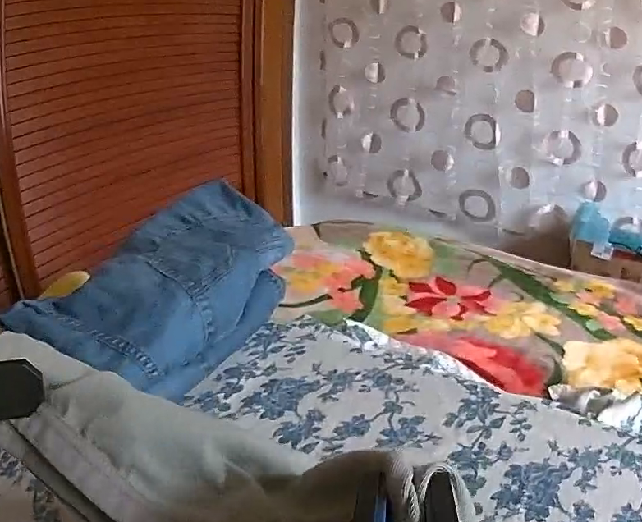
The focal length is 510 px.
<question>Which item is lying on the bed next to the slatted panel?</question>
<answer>A folded denim garment</answer>
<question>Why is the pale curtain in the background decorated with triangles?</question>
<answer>The pale curtain is decorated with circles and rings, not triangles.</answer>
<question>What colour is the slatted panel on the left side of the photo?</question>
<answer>Reddish-brown</answer>
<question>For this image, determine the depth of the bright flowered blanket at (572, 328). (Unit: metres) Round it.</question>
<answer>I'd say 1.13 m.</answer>
